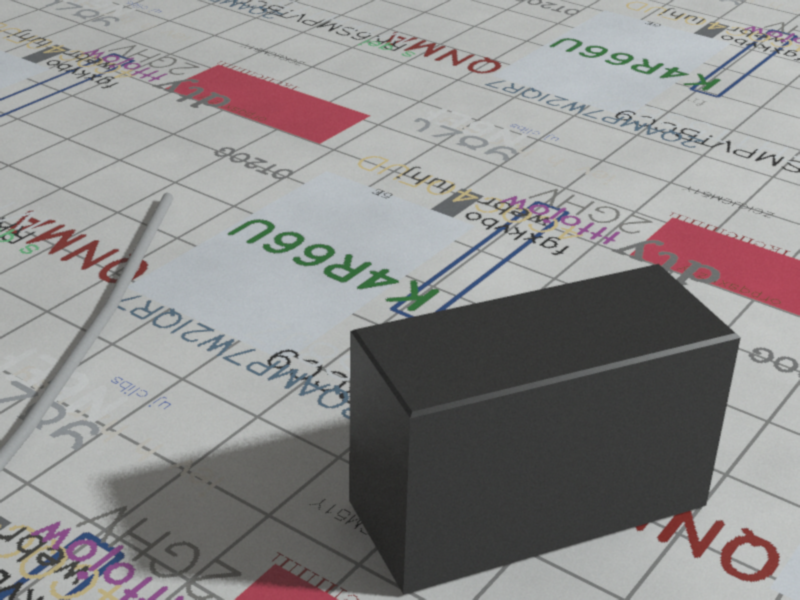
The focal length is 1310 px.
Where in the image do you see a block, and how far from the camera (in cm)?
(534,421), 34.1 cm

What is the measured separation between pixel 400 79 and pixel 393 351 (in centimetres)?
33.0

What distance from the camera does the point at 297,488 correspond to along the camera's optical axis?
393 millimetres

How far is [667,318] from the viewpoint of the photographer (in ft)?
1.185

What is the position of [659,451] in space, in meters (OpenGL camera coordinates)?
(0.073, -0.043, -0.367)

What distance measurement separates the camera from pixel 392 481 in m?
0.345

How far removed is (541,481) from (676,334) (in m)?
0.054

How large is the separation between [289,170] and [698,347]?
25.9 centimetres

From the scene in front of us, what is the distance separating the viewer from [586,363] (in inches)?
13.47

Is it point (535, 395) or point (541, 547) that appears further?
point (541, 547)

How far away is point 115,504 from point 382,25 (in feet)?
1.296

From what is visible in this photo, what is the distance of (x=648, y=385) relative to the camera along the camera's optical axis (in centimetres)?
35.1

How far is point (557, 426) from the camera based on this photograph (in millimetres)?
345

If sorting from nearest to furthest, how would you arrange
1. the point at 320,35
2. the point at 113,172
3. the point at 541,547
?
1. the point at 541,547
2. the point at 113,172
3. the point at 320,35

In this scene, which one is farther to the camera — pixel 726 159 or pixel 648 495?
pixel 726 159

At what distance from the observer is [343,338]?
460mm

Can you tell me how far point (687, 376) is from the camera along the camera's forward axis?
14.00 inches

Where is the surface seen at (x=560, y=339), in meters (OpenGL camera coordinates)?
(0.043, -0.011, -0.351)
